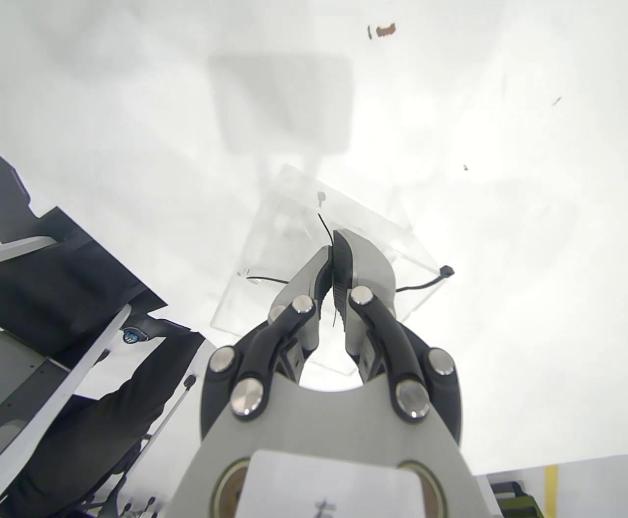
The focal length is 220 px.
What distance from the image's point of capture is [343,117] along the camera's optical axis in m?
0.113

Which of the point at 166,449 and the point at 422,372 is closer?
the point at 422,372

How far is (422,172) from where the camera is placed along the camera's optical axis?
12.4 cm

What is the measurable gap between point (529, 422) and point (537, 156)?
299mm

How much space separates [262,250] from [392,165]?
10.0 cm

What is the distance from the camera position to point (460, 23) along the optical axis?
95 millimetres

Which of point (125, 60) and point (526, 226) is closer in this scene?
point (125, 60)

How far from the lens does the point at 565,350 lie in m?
0.189

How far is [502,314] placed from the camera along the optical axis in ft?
0.566

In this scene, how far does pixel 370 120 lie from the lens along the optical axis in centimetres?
11.3

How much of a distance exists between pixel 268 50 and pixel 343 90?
38 millimetres

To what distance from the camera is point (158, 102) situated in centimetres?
11.1

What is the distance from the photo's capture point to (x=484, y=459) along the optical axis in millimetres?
288

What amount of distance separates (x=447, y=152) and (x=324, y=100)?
7.1 centimetres

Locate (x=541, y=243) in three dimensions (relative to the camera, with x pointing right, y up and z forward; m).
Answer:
(0.136, -0.001, 0.143)

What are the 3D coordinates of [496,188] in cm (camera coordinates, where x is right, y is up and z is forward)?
(9.5, 3.2, 12.7)

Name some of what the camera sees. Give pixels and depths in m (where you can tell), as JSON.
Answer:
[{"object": "small hole fitting", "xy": [321, 197], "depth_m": 0.133}, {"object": "clear acrylic block", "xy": [378, 229]}, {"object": "thin black zip tie", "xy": [325, 227]}]
